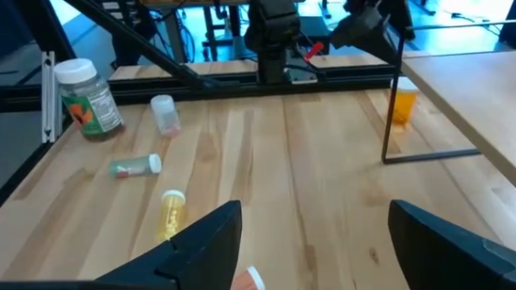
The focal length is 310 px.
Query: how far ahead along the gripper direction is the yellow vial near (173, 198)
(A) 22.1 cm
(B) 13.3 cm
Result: A
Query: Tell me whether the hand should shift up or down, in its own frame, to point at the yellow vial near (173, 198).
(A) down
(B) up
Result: A
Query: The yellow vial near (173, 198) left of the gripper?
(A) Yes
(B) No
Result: A
